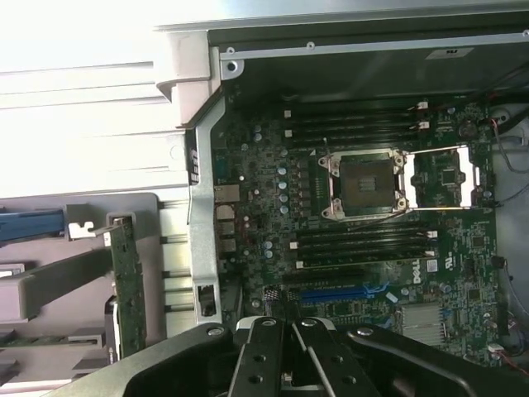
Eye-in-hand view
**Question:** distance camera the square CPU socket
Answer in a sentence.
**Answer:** The distance between the lens and the square CPU socket is 350 mm.

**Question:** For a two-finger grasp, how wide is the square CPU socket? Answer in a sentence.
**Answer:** The physical width of the square CPU socket comes out to 58 mm.

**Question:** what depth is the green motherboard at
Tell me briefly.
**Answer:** The camera depth at the green motherboard is 356 mm.

